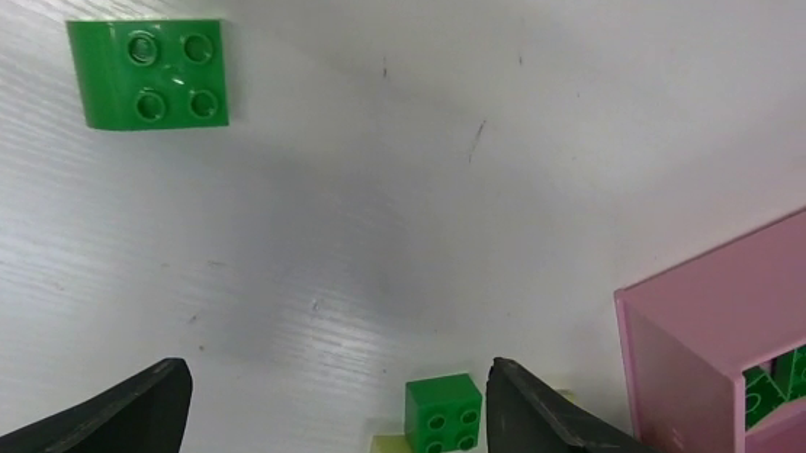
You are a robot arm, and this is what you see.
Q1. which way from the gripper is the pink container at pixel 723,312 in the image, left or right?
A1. right

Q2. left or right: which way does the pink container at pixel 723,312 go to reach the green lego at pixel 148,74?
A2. left

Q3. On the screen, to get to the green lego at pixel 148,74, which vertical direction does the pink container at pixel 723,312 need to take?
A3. up

